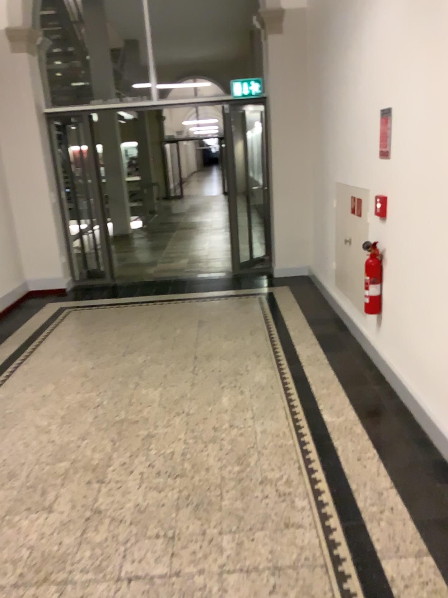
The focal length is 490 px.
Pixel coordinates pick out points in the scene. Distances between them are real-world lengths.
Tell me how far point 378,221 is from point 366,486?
169cm

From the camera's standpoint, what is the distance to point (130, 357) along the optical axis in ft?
13.1

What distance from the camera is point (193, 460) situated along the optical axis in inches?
102

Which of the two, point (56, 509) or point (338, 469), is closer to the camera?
point (56, 509)

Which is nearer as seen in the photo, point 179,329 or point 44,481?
point 44,481

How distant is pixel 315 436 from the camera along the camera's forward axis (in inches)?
107

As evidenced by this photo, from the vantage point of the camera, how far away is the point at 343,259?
4309mm

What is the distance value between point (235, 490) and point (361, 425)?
2.93 ft

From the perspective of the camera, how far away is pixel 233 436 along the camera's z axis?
2783 mm

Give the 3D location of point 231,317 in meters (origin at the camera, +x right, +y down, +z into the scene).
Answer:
(0.08, 0.25, 4.81)

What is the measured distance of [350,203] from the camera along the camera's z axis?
3.90 meters

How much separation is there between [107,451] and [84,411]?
1.75ft

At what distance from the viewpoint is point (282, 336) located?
4.25 m

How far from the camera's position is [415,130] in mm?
2586

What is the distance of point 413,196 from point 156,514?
209 cm

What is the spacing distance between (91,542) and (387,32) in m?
3.07

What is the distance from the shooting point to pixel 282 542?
2.02m

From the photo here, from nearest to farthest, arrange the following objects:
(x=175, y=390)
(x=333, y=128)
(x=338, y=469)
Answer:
(x=338, y=469) < (x=175, y=390) < (x=333, y=128)

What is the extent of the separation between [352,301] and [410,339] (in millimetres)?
1127

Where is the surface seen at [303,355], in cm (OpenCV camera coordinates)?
(63, 49, 383)

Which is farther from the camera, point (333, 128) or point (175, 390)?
point (333, 128)

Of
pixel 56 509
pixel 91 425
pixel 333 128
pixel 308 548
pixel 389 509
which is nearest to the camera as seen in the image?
pixel 308 548

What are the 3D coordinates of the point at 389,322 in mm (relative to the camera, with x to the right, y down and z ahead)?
(1047, 188, 3086)
